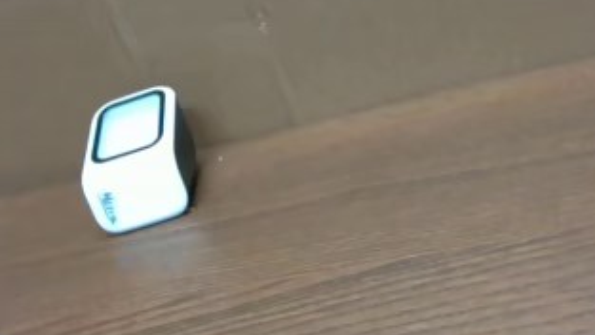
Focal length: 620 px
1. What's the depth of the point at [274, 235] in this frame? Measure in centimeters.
Estimated at 48.5 cm.
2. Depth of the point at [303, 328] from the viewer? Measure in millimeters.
Looks like 383 mm.
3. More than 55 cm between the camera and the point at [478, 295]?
no
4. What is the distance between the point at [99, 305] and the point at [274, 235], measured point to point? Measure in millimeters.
Approximately 144 mm.
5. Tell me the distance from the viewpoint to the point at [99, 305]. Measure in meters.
0.482 m or so.
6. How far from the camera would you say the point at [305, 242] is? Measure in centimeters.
The depth is 46.3 cm.
